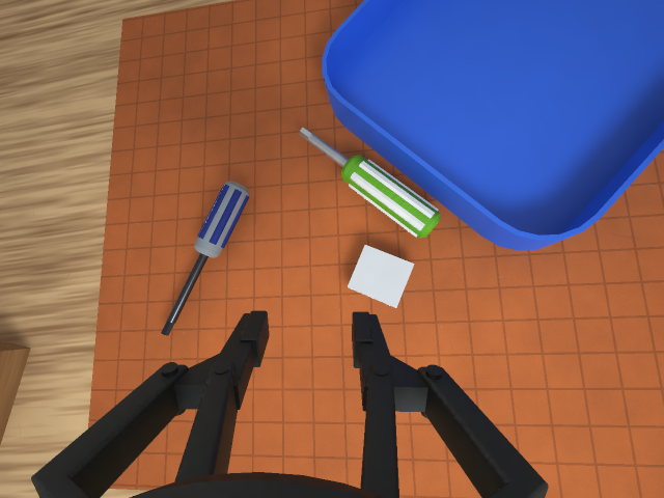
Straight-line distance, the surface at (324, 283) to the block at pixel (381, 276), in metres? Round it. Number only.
0.05
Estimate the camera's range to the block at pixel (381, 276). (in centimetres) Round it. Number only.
24
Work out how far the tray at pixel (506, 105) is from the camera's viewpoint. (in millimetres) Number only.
261
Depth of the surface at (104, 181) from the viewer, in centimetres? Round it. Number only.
31
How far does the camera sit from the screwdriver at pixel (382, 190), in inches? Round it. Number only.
10
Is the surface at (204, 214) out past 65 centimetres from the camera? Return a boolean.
False
